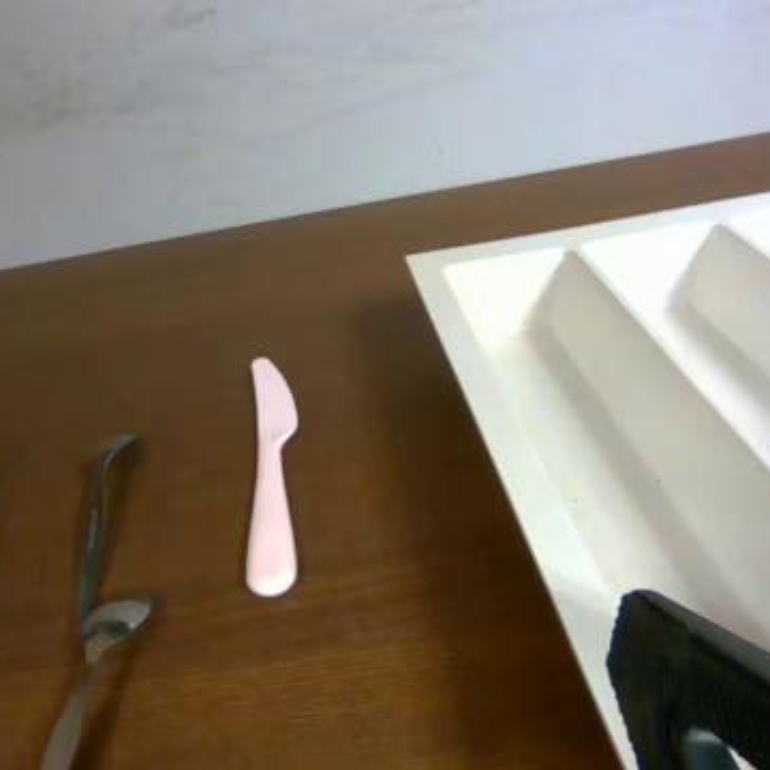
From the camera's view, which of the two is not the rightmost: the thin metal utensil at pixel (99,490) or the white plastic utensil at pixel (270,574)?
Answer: the thin metal utensil
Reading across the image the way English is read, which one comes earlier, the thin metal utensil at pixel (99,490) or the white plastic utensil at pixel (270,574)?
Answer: the thin metal utensil
